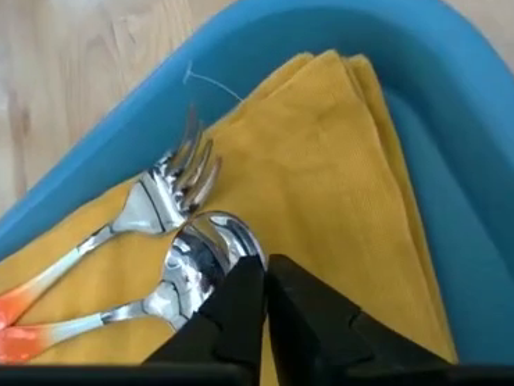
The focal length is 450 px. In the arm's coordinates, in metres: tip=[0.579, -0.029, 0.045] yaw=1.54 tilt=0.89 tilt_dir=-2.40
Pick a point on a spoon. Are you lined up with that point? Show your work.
Spoon: pixel (193, 261)
Going straight down, the gripper lands at: (327, 277)
Offset right in the picture ≈ -0.029 m
Offset up in the picture ≈ 0.004 m
Picture right, in the arm's axes = (cos(yaw), sin(yaw)) = (cos(1.54), sin(1.54)) = (0.031, 1.000)
Picture up, in the arm's axes = (-sin(yaw), cos(yaw)) = (-1.000, 0.031)
Move = offset right · picture right + offset up · picture up = -0.029 · (0.031, 1.000) + 0.004 · (-1.000, 0.031) = (-0.005, -0.029) m
New position = tip + move = (0.579, -0.029) + (-0.005, -0.029) = (0.574, -0.058) m
Distance to move = √((-0.005)² + (-0.029)²) = 0.029 m
Lined up (within 0.02 m)? 0.029 ≥ 0.02, so no
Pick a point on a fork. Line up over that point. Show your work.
Fork: pixel (167, 181)
Going straight down, the gripper lands at: (327, 277)
Offset right in the picture ≈ -0.049 m
Offset up in the picture ≈ 0.034 m
Picture right, in the arm's axes = (cos(yaw), sin(yaw)) = (cos(1.54), sin(1.54)) = (0.031, 1.000)
Picture up, in the arm's axes = (-sin(yaw), cos(yaw)) = (-1.000, 0.031)
Move = offset right · picture right + offset up · picture up = -0.049 · (0.031, 1.000) + 0.034 · (-1.000, 0.031) = (-0.036, -0.048) m
New position = tip + move = (0.579, -0.029) + (-0.036, -0.048) = (0.543, -0.077) m
Distance to move = √((-0.036)² + (-0.048)²) = 0.060 m
Lined up to begin with (within 0.02 m)? 0.060 ≥ 0.02, so no
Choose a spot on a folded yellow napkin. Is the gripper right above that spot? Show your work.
Folded yellow napkin: pixel (328, 193)
Going straight down, the gripper lands at: (327, 277)
Offset right in the picture ≈ 0.011 m
Offset up in the picture ≈ 0.019 m
Picture right, in the arm's axes = (cos(yaw), sin(yaw)) = (cos(1.54), sin(1.54)) = (0.031, 1.000)
Picture up, in the arm's axes = (-sin(yaw), cos(yaw)) = (-1.000, 0.031)
Move = offset right · picture right + offset up · picture up = 0.011 · (0.031, 1.000) + 0.019 · (-1.000, 0.031) = (-0.019, 0.012) m
New position = tip + move = (0.579, -0.029) + (-0.019, 0.012) = (0.560, -0.017) m
Distance to move = √((-0.019)² + 0.012²) = 0.022 m
Lined up (within 0.02 m)? 0.022 ≥ 0.02, so no
